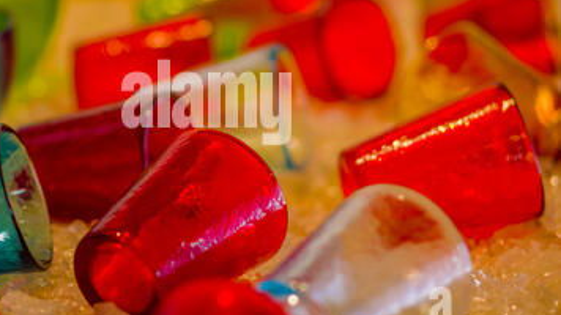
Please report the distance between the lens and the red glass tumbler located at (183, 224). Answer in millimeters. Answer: 463
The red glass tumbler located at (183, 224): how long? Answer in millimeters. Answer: 76
